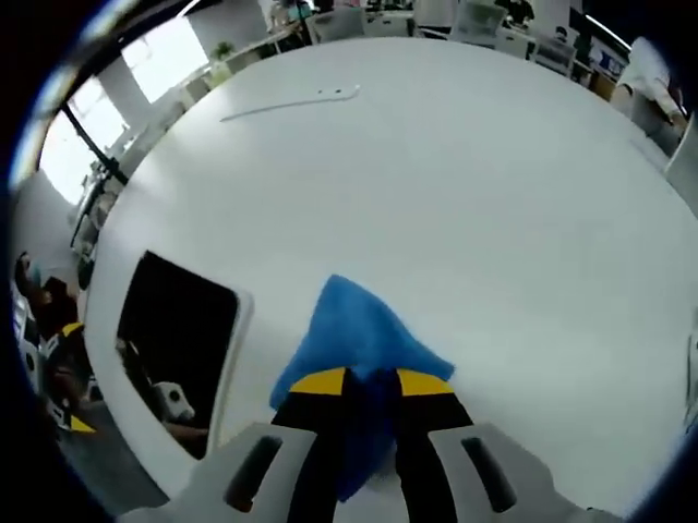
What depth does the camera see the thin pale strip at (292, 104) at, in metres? Approximately 0.294 metres.
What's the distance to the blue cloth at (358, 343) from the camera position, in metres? Approximately 0.114 metres.
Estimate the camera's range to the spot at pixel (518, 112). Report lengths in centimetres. About 22.1 centimetres.
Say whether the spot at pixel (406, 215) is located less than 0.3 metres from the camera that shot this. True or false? true
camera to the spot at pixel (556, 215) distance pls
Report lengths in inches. Around 5.9 inches.
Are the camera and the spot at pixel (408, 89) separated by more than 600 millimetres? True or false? false
